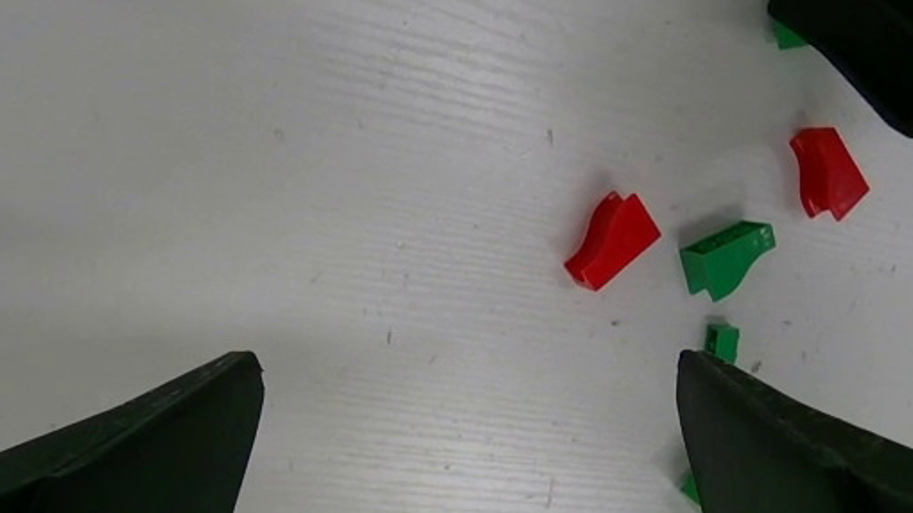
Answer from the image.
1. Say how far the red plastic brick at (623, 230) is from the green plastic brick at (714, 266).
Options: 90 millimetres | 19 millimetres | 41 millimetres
41 millimetres
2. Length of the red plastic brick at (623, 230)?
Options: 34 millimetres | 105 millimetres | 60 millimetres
34 millimetres
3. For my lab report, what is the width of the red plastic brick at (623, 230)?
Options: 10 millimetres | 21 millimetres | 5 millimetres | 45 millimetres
21 millimetres
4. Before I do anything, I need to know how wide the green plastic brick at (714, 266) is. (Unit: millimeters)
19 millimetres
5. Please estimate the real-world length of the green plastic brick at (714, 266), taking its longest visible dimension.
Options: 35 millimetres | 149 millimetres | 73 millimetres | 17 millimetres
35 millimetres
